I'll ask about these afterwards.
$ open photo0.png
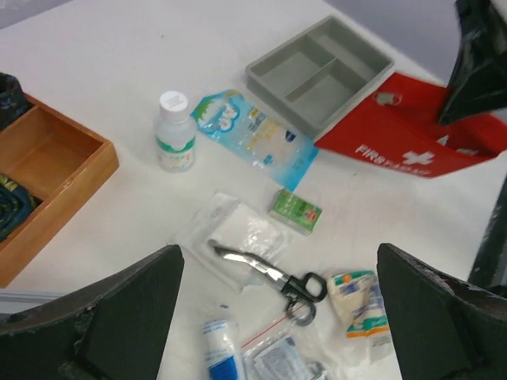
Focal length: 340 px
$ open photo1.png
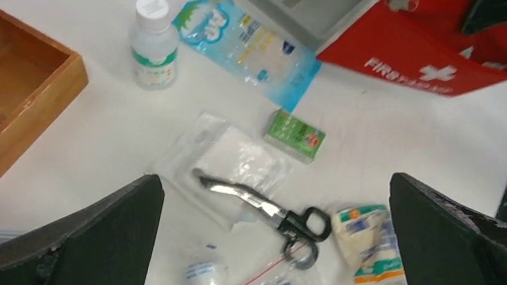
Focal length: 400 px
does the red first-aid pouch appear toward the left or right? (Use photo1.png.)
Right
